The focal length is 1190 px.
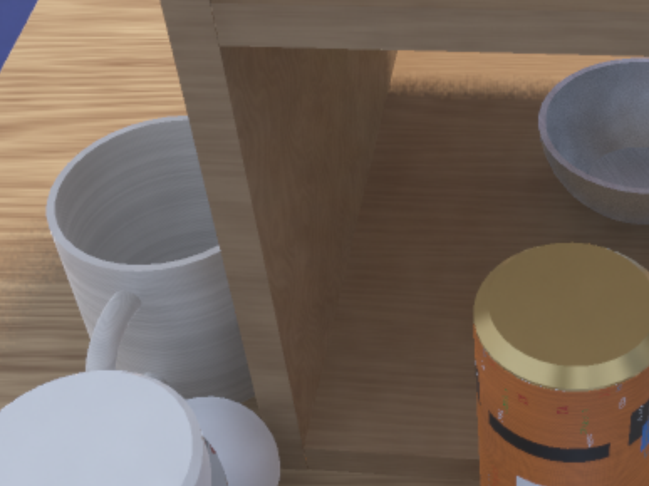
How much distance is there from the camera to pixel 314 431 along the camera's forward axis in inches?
17.49

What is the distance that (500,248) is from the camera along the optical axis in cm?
50.1

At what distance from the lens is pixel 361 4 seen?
0.983 ft

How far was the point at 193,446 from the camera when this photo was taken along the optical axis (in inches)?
10.66

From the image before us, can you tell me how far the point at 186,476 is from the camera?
0.265 meters

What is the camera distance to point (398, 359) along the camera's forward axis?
0.464 metres

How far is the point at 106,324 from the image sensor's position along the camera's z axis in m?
0.415

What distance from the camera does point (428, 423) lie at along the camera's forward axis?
440 millimetres
